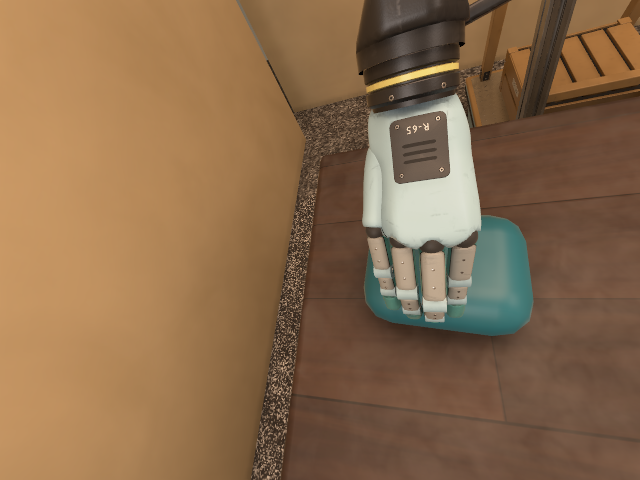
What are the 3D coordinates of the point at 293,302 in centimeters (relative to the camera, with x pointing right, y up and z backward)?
(-11.6, -27.4, -120.9)

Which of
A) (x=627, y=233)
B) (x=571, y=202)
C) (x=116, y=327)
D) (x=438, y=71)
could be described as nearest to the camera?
(x=438, y=71)

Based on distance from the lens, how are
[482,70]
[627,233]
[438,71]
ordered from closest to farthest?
[438,71] → [627,233] → [482,70]

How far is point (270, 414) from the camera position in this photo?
1030 mm

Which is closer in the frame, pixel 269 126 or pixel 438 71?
pixel 438 71

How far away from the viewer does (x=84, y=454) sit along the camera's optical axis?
51.1 centimetres

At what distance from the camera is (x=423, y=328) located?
1.145 ft

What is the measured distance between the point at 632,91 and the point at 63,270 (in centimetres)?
146.5

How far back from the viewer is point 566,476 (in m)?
0.253

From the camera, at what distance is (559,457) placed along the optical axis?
26.0cm

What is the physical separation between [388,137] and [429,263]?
0.293 feet

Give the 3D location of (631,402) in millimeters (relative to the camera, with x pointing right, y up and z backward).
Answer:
(293, -153, -260)

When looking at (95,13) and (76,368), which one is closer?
(76,368)

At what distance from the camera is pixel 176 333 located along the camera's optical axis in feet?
2.351

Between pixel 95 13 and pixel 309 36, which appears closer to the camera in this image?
pixel 95 13

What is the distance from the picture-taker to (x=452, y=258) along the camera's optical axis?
0.638 feet

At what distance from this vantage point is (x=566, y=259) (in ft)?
1.084

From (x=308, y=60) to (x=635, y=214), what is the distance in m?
1.608

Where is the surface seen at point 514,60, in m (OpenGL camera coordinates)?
(0.691, 0.638, -0.982)

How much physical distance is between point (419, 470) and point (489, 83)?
1.410 m

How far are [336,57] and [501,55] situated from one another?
0.849m

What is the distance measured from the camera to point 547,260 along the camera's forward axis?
1.104 ft

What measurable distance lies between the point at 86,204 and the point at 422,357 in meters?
0.656
